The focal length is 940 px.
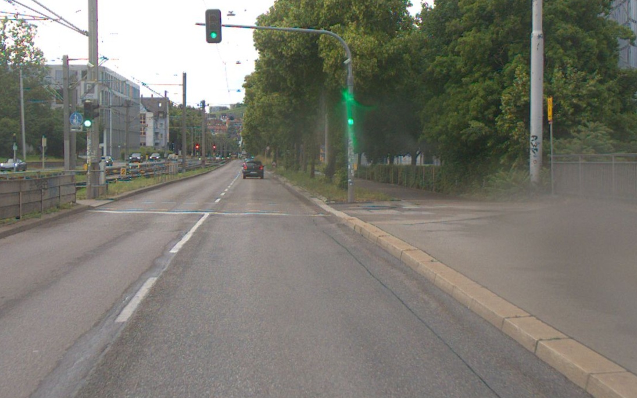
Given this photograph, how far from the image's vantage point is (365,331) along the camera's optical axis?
8.18 metres

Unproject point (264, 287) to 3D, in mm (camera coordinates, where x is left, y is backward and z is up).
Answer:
(606, -10516, -941)

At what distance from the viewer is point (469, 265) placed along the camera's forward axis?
11.9 m

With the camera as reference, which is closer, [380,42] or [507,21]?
[507,21]

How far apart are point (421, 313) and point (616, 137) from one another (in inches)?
1049

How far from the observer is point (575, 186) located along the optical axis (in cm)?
2705

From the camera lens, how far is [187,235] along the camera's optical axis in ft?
58.7

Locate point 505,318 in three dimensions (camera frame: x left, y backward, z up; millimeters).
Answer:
(-1640, -8405, -998)

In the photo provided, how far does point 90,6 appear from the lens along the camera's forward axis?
31009 millimetres

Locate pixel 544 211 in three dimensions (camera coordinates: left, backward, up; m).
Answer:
(-5.61, -23.69, -0.28)

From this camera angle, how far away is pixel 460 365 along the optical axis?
6.85m

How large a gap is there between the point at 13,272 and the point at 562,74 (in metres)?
22.6

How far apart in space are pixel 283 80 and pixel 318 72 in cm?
228

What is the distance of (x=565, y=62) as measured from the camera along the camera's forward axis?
103 feet

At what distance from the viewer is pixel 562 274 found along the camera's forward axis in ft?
36.6

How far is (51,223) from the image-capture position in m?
20.6

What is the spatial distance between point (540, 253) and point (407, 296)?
401cm

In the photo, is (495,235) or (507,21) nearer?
(495,235)

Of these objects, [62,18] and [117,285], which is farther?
[62,18]

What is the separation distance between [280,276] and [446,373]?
511 cm

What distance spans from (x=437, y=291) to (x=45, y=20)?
2448cm

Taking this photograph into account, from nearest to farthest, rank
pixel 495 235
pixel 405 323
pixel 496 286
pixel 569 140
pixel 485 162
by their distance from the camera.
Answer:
pixel 405 323 → pixel 496 286 → pixel 495 235 → pixel 569 140 → pixel 485 162

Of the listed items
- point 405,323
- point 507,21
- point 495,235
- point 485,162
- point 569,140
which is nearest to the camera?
point 405,323
